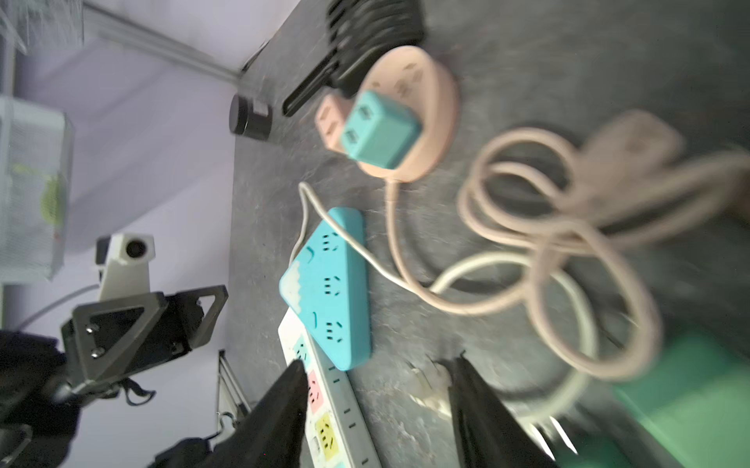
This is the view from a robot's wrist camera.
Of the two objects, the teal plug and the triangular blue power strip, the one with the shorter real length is the teal plug.
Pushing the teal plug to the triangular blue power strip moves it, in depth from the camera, farther
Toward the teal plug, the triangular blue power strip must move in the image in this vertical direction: up.
